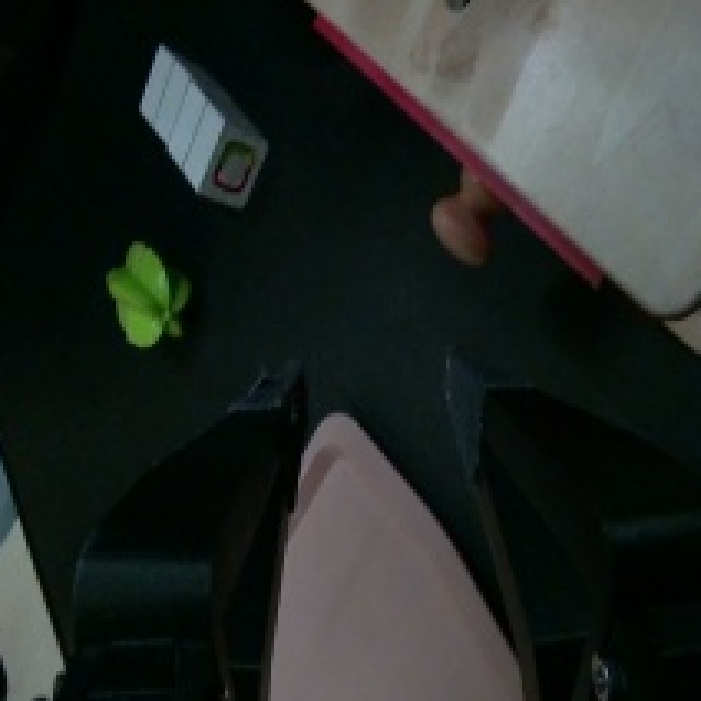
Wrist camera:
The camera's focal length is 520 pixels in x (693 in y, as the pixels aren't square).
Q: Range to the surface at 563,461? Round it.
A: It's about 0.09 m away.
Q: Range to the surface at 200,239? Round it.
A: It's about 0.38 m away.
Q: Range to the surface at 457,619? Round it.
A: It's about 0.24 m away.
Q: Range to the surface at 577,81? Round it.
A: It's about 0.11 m away.
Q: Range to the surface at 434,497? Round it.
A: It's about 0.25 m away.
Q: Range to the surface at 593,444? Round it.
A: It's about 0.09 m away.
